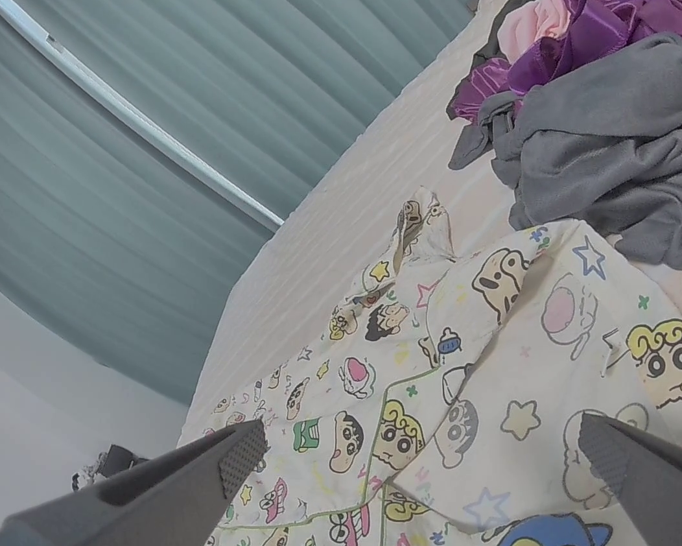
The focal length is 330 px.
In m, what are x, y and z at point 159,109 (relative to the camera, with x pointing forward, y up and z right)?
(1.392, 0.723, -0.861)

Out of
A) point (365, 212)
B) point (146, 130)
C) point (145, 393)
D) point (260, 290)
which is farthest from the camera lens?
point (145, 393)

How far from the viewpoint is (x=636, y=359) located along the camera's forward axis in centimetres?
11.3

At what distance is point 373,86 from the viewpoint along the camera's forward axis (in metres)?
1.394

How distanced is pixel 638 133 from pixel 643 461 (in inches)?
5.77

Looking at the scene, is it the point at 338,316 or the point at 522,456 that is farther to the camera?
the point at 338,316

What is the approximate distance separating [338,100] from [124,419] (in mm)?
2266

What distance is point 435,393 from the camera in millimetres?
210

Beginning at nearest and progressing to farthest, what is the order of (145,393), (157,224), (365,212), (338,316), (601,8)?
(601,8)
(338,316)
(365,212)
(157,224)
(145,393)

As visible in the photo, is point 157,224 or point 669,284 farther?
point 157,224

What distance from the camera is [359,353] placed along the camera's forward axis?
32.0 cm

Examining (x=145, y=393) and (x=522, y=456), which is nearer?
(x=522, y=456)

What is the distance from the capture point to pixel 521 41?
0.280m

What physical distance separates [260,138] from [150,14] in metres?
0.778

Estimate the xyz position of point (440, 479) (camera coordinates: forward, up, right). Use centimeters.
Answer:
(17.7, -12.5, 5.5)

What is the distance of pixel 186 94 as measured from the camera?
137.5cm

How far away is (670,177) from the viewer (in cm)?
11.3

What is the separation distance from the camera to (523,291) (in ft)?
0.617

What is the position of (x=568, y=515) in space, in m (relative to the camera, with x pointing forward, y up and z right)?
(0.087, -0.090, 0.077)

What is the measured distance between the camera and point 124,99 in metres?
1.343

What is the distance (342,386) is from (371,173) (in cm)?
50.2

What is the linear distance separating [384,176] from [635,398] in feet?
1.838

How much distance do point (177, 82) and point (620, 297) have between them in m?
1.734
